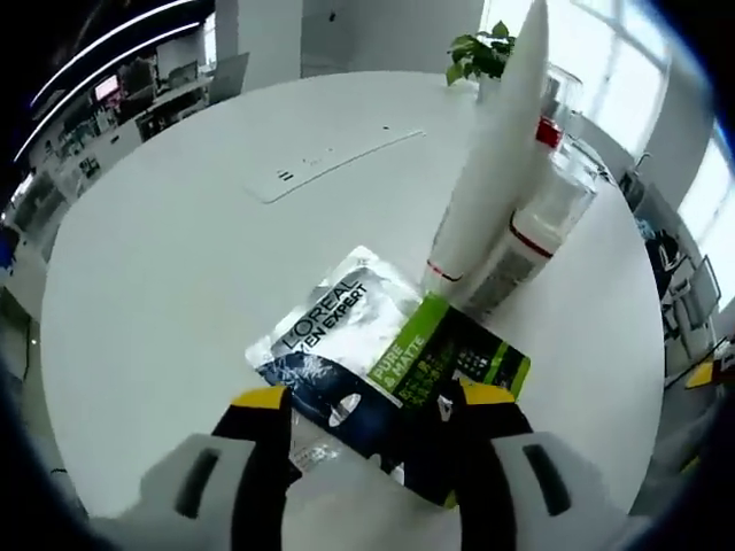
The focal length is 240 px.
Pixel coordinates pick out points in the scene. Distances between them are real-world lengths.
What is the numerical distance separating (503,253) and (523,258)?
0.033 ft

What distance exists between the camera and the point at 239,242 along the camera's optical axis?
18.1cm

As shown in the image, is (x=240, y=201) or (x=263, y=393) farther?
(x=240, y=201)

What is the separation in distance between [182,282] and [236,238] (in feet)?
0.203

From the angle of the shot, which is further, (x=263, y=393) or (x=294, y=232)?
(x=294, y=232)

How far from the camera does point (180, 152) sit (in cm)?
28.7

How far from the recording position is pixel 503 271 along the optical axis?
110 mm

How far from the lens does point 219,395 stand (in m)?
0.115

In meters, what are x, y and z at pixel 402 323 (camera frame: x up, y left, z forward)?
(-0.030, -0.019, 0.150)

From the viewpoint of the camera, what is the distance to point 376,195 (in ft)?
0.744

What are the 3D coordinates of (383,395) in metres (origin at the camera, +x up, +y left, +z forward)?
(-0.066, -0.006, 0.123)

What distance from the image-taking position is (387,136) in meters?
0.318

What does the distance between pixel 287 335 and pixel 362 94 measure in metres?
0.587

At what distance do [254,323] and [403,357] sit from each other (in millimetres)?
98

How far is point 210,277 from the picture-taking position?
160 millimetres

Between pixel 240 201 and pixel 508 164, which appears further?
pixel 240 201

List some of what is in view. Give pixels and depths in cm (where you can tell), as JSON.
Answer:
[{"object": "flat white strip", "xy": [333, 160], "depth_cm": 26.2}, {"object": "potted plant", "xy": [482, 52]}, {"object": "sachet", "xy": [385, 362], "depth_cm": 13.4}]

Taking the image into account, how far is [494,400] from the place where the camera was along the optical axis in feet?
0.261
